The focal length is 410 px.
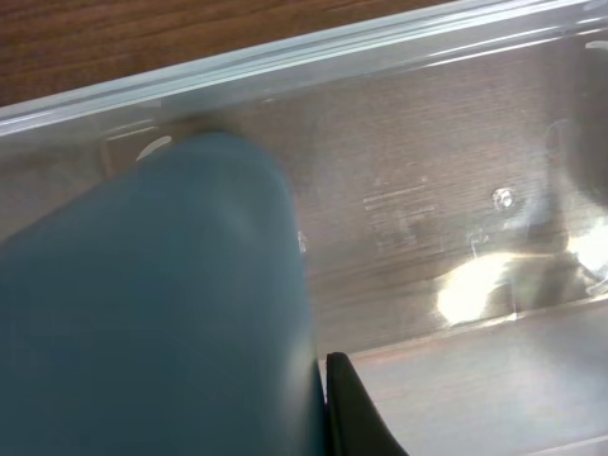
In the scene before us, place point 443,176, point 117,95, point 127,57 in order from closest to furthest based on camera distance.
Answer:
point 117,95 → point 127,57 → point 443,176

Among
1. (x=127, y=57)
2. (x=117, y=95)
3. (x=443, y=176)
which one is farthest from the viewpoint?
(x=443, y=176)

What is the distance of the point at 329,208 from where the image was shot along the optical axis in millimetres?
224

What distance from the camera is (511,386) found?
210 mm

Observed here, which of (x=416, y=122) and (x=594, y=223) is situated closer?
(x=416, y=122)

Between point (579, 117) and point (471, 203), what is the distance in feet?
0.237

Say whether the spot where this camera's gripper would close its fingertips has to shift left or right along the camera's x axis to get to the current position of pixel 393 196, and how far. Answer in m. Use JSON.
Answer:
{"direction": "right", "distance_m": 0.045}

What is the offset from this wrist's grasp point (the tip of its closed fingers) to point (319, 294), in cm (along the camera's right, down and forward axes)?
(0.6, 0.5, 14.4)

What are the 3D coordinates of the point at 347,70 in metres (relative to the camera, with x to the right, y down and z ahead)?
(0.022, -0.078, 0.202)

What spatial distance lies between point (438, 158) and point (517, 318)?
11.6 centimetres

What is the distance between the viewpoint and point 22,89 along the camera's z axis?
201 millimetres

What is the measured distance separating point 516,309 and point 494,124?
115 mm

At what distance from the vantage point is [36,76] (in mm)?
199

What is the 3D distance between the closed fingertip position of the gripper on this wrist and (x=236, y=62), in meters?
0.082

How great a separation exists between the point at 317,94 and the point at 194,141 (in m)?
0.065

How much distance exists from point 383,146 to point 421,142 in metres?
0.020

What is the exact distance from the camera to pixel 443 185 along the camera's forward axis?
222 millimetres

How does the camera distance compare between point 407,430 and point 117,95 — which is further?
point 407,430

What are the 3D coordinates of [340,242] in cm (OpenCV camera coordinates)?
(2.0, 0.8, 23.0)

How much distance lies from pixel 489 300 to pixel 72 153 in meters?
0.245

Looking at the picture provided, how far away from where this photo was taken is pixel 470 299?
0.244m

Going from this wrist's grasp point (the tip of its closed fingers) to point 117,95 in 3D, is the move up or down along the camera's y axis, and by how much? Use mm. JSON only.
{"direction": "up", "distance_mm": 69}

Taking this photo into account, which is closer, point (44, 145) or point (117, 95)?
point (117, 95)

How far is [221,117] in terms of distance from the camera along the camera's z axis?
0.207 metres

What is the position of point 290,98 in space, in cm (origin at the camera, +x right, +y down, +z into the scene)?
(-0.6, -6.5, 20.5)

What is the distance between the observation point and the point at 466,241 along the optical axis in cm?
23.2

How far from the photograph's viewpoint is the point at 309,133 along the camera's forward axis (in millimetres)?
211
